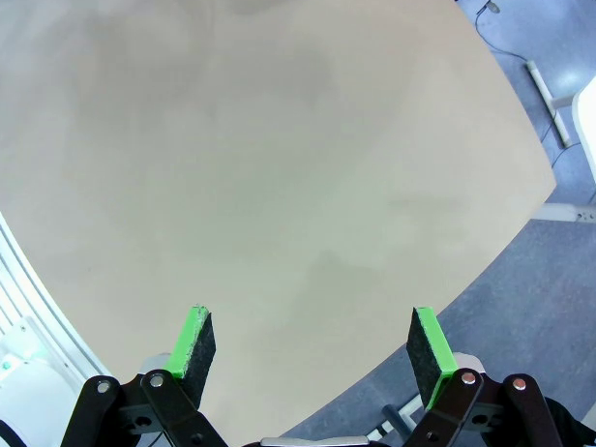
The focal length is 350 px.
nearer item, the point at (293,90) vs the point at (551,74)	The point at (293,90).
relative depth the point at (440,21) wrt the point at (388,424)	-3.2 feet.
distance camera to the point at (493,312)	4.7 feet.
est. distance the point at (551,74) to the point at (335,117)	6.3 feet.
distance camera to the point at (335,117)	1.1 feet.
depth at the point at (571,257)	5.0 feet.
